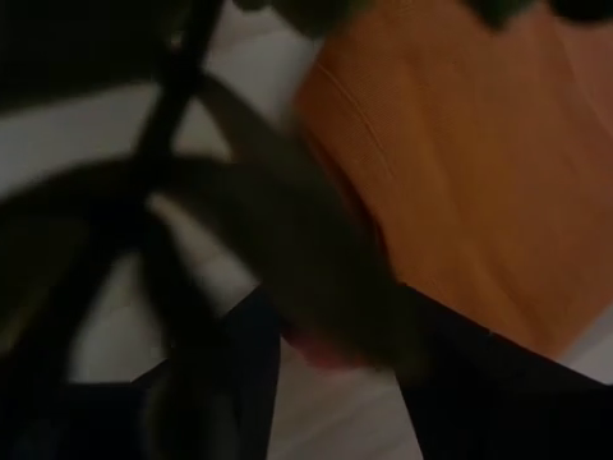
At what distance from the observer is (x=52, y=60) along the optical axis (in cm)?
10.8

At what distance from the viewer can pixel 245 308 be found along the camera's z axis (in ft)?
0.28

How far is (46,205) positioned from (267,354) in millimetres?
70

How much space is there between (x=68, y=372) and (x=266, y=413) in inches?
2.11

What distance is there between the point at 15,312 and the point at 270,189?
70 mm

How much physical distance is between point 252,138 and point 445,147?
60 millimetres

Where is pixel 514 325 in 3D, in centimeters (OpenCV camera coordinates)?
(6.5, 3.0, 13.0)

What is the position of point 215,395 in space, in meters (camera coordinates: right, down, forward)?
(-0.012, 0.022, 0.055)

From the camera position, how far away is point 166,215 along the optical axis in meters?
0.11

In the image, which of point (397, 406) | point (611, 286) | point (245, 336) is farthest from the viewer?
point (611, 286)

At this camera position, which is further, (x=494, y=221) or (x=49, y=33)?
(x=494, y=221)

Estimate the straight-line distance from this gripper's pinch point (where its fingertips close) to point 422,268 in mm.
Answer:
30

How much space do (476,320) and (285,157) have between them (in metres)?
0.08

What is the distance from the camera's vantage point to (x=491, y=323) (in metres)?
0.13

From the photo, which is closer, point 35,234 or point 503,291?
point 35,234

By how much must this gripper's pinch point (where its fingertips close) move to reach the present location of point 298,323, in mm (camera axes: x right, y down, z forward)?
(-10, 5, 3)

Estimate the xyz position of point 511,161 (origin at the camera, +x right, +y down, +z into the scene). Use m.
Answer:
(0.070, -0.023, 0.142)

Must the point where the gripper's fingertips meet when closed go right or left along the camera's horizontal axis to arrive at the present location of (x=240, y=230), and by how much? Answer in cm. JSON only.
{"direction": "left", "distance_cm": 2.6}

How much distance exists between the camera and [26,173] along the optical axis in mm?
104

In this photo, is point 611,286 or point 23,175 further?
point 611,286

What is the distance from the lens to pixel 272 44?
5.12 inches

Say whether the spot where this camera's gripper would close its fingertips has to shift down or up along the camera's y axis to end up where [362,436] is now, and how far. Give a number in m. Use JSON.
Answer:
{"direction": "down", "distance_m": 0.040}

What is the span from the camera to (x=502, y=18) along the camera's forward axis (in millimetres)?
147

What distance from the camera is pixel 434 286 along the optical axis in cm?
12.3

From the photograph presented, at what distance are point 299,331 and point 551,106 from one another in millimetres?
124

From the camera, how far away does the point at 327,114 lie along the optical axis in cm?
11.5

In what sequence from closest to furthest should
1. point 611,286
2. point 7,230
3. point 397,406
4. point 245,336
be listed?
point 245,336 → point 7,230 → point 397,406 → point 611,286
